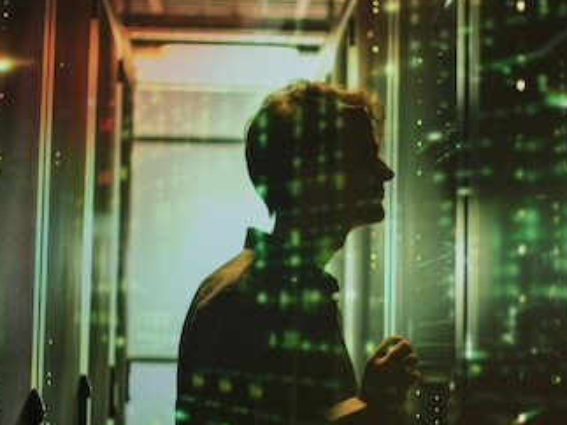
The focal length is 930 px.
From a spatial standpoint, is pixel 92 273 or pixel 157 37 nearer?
pixel 92 273

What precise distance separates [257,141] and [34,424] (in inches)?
25.0

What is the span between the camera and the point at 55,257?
1873 mm

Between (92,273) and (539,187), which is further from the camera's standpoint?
(92,273)

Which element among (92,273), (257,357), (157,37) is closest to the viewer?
(257,357)

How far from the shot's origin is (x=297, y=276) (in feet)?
4.96

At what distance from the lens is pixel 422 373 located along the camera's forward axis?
150 centimetres

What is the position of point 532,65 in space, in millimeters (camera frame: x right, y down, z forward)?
(327, -193, 1209)

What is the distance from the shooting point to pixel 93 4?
2551mm

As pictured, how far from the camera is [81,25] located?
231cm

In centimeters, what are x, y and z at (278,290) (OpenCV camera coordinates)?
(-1, 12, 149)

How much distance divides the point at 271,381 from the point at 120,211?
214 centimetres

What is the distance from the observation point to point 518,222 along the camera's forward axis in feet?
3.92

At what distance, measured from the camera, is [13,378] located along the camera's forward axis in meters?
1.65

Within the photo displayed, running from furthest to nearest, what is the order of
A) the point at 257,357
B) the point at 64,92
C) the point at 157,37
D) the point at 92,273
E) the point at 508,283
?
the point at 157,37 → the point at 92,273 → the point at 64,92 → the point at 257,357 → the point at 508,283

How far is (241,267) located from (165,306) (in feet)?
8.13

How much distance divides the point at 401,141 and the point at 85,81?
36.0 inches

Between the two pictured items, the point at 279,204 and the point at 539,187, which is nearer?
the point at 539,187

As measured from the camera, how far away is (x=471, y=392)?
120 centimetres

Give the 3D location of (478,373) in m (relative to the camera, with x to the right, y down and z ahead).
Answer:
(0.25, 0.21, 1.19)

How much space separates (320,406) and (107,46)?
1.82 meters

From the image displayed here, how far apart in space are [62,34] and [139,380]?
2.37 m

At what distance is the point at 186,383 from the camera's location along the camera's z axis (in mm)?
1478
